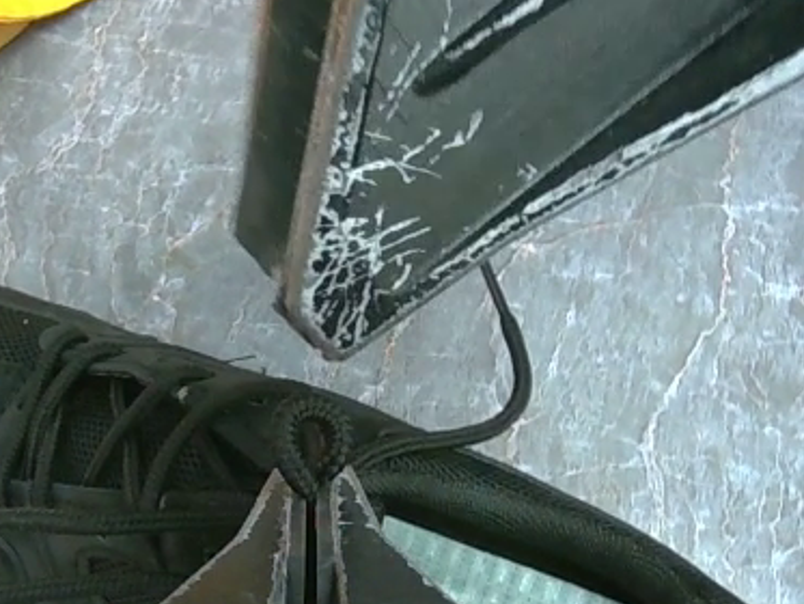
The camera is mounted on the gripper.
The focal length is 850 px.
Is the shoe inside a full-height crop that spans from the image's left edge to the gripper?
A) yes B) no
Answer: A) yes
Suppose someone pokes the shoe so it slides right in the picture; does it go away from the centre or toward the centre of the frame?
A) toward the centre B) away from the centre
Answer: A) toward the centre
